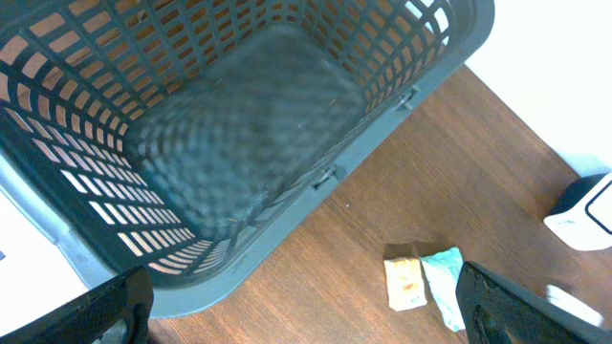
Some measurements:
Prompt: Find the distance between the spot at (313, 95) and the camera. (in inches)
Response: 21.2 in

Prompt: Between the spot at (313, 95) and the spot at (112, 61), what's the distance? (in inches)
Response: 11.8 in

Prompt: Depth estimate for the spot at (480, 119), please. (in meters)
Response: 0.609 m

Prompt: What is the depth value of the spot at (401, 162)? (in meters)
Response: 0.564 m

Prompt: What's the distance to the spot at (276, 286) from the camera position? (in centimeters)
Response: 48.6 cm

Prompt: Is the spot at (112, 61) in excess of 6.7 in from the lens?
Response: Yes

